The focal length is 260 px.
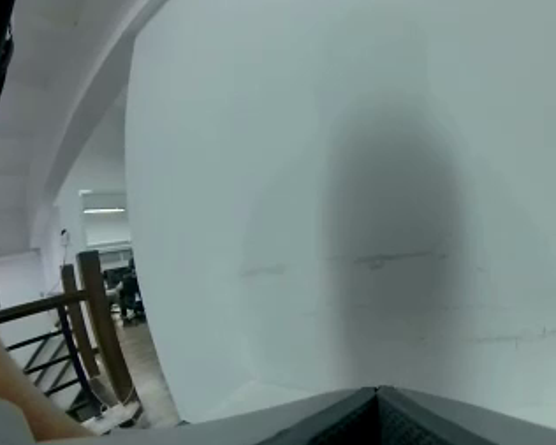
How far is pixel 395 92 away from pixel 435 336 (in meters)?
0.434

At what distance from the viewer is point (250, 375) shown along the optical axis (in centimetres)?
68.0

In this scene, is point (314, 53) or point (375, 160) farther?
point (314, 53)

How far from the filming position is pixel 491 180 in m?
0.307

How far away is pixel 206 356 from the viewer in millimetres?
811

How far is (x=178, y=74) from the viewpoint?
862 millimetres

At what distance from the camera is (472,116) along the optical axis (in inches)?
12.81

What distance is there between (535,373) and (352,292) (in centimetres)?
36.0

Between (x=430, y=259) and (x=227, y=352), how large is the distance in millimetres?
618

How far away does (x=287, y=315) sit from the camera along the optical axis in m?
0.577

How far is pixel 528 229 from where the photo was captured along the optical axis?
0.269 metres

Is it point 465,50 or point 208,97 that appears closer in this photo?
point 465,50

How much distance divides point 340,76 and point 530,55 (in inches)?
13.26

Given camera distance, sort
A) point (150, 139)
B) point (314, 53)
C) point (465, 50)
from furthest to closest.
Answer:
point (150, 139), point (314, 53), point (465, 50)

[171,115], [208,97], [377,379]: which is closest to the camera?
[377,379]

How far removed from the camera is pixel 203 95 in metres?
0.761

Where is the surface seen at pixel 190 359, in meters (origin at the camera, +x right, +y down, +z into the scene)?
(-0.323, 0.453, 0.883)

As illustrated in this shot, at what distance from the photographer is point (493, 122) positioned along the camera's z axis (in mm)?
304

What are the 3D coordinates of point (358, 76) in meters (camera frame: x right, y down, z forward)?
(0.130, -0.276, 0.456)

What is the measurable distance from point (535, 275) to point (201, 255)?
77.8cm

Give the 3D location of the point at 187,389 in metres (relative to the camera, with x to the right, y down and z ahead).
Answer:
(-0.384, 0.609, 0.941)

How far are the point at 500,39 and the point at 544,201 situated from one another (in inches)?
11.02

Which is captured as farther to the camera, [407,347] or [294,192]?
[294,192]
